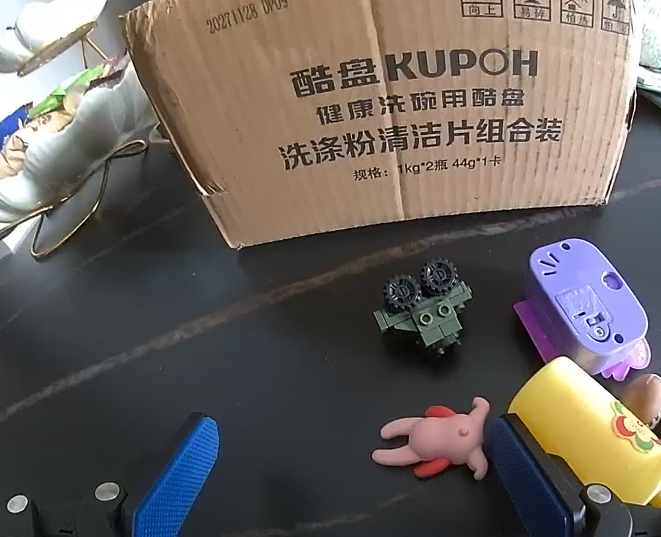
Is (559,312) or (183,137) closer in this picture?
(559,312)

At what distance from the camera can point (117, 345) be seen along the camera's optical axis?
19.5 centimetres

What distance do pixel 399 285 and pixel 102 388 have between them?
0.580 feet

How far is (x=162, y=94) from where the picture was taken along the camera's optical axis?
0.139m

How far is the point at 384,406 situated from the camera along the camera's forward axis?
5.20 inches

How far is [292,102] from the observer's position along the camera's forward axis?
145 mm

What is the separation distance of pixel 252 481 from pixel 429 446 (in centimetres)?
7.1

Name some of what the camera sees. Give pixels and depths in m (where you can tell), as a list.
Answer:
- pink pig toy (441, 436): 0.105 m
- large cardboard box (400, 113): 0.147 m
- white shell-shaped dish stand (58, 142)

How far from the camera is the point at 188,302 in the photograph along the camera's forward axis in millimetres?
202

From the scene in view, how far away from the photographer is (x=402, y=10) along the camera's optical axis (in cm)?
11.1

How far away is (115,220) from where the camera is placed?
315 mm

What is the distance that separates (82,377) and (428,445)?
20.9cm

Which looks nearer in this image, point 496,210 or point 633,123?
point 496,210

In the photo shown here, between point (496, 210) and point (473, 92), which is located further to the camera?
point (496, 210)

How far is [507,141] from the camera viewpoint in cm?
15.2

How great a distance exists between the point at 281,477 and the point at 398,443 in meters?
0.047

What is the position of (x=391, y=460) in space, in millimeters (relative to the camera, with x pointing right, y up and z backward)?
(21, -65, -111)

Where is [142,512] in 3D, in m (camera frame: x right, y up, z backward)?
(-0.044, -0.052, -0.060)
